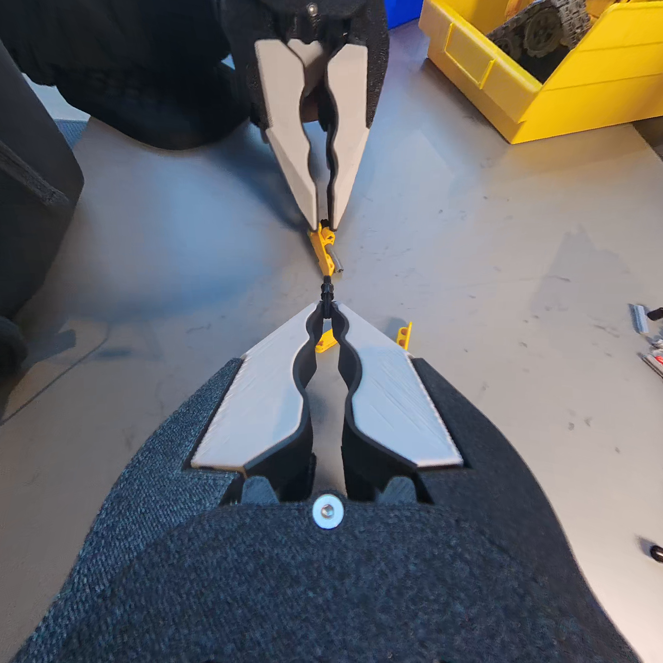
- depth to the surface at <477, 288> (mm): 209
- the surface at <573, 469> vs the surface at <169, 18> nearer: surface at <573, 469>
- distance from the surface at <204, 124> to the surface at <477, 288> (mm): 273
- the surface at <204, 124> depth (from camera) (mm): 248
- front-most of the surface at <431, 194>, the surface at <100, 369>: surface at <100, 369>
- the surface at <109, 47> depth estimate (mm): 237
